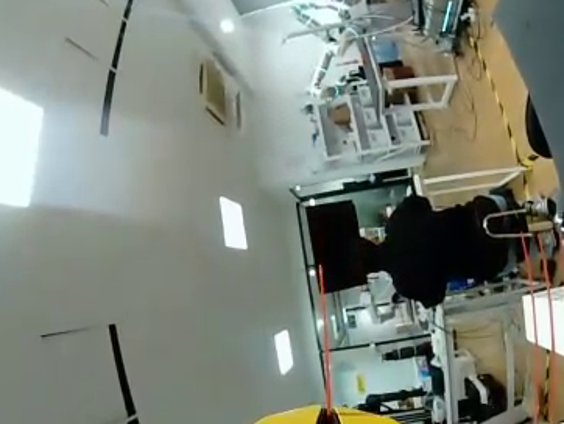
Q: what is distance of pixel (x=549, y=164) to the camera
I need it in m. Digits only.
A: 1.34
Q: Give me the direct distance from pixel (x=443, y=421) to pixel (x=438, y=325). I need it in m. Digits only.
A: 0.66
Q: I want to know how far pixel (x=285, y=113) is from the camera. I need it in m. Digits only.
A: 5.09
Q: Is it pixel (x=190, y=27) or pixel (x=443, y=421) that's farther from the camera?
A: pixel (x=190, y=27)
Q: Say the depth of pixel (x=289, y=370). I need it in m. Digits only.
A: 4.53
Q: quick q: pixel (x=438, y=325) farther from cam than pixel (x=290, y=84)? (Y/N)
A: N
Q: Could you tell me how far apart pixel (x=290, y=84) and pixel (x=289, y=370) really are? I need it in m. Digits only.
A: 4.46
